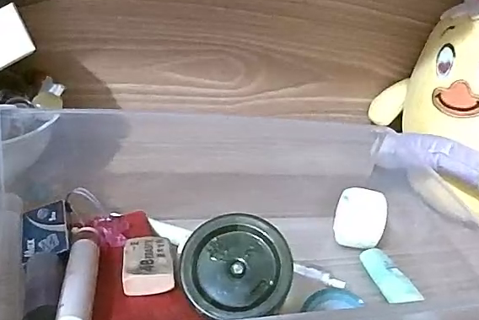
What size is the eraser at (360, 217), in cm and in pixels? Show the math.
Real span ~ 3.9 cm
Opposite edges: (355, 248), (365, 188)
Span in pixels = sqrt((365 - 355)**2 + (248 - 188)**2) = 61 px
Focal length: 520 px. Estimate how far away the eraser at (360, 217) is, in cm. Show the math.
Depth = focal length * real span / span in pixels = 520 * 3.9 / 61 = 33.2 cm
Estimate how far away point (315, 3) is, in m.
0.38
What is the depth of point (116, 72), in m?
0.38
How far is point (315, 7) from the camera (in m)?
0.38
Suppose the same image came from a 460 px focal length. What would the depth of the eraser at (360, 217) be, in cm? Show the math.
Depth = focal length * real span / span in pixels = 460 * 3.9 / 61 = 29.4 cm
